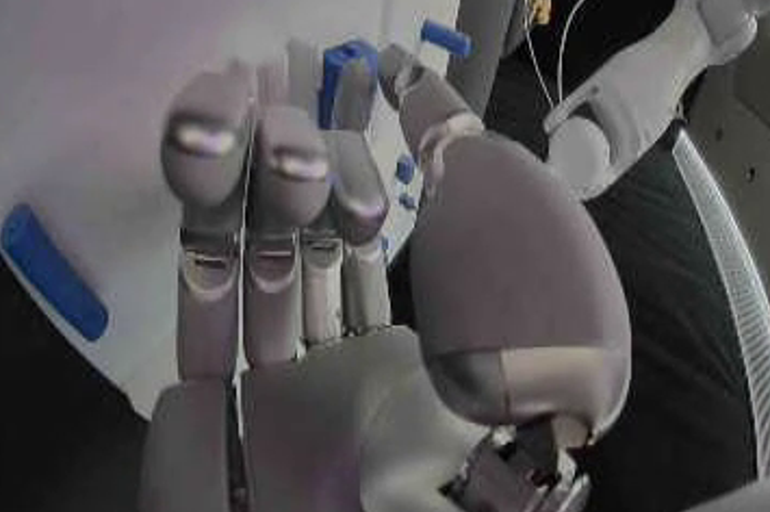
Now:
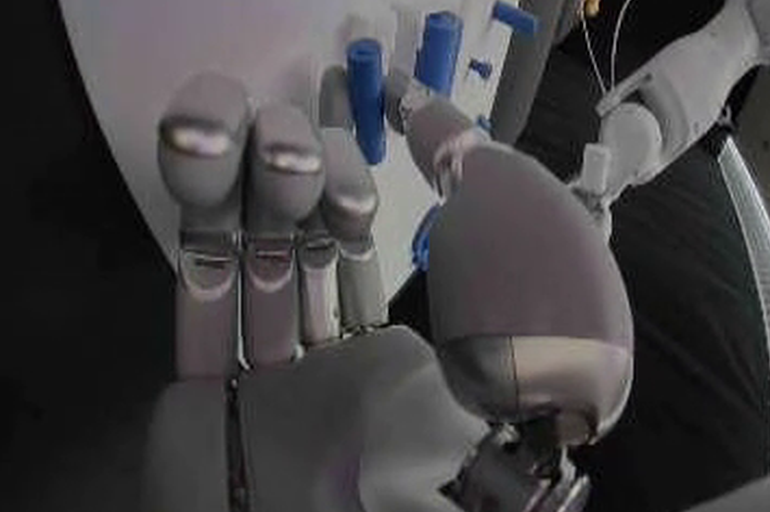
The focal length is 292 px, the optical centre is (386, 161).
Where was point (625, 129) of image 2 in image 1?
[572, 146]
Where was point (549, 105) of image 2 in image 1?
[501, 116]
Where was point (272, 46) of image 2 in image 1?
[140, 110]
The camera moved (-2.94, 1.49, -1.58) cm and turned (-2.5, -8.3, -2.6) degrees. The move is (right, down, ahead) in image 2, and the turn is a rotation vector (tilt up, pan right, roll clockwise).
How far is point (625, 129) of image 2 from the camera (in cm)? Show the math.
Same point in image 1: (572, 146)
Lens distortion: too large to triangulate
Estimated depth ≈ 30.5 cm
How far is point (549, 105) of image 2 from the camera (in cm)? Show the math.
Same point in image 1: (501, 116)
Lens distortion: too large to triangulate
Estimated depth ≈ 171.3 cm
